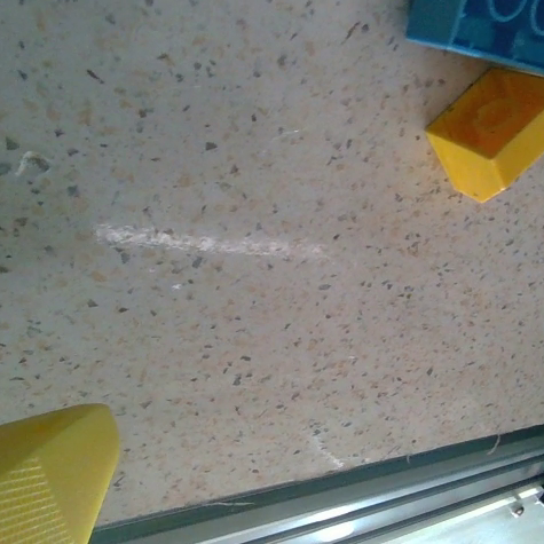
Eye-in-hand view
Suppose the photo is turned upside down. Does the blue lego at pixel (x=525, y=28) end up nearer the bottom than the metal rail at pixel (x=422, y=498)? Yes
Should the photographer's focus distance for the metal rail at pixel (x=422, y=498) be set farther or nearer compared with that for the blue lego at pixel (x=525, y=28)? Farther
